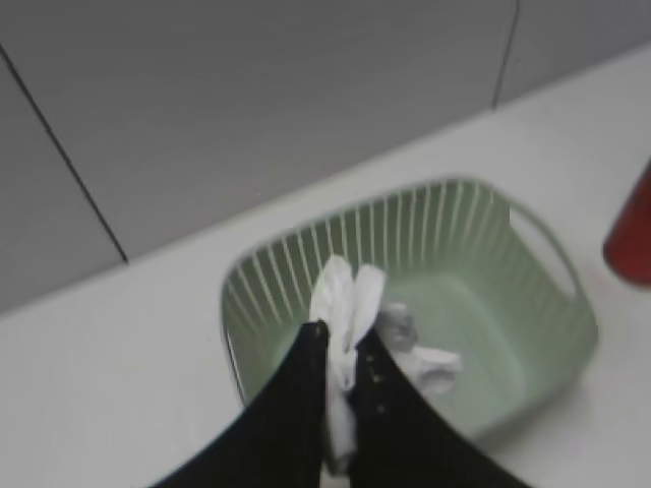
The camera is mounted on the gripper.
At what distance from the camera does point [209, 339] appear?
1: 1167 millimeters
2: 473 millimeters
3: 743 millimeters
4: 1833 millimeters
2
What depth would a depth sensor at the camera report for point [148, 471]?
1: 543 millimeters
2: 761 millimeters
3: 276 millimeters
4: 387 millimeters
4
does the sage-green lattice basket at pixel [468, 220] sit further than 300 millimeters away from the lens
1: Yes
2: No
1
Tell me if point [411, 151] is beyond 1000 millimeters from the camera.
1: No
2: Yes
1
